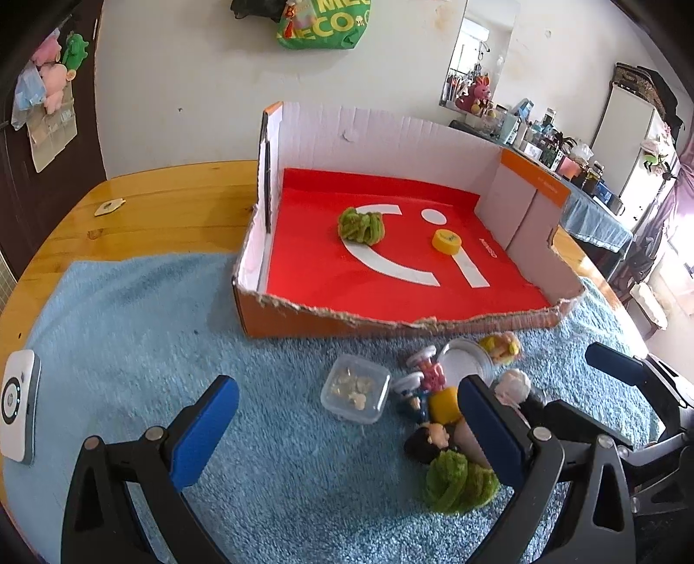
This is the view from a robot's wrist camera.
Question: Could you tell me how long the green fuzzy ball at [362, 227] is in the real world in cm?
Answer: 4.0

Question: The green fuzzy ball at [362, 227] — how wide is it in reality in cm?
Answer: 2.5

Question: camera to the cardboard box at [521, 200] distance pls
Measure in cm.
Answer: 24.4

